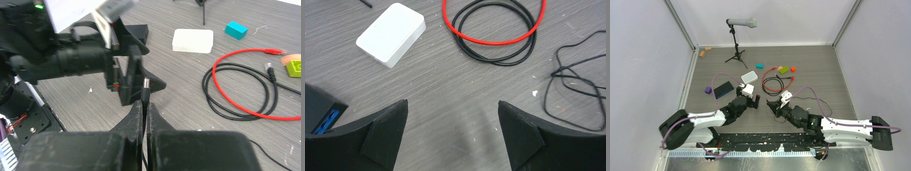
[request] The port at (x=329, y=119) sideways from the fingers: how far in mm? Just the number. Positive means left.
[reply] 172
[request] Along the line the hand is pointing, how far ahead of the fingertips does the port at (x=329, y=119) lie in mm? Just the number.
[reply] 18
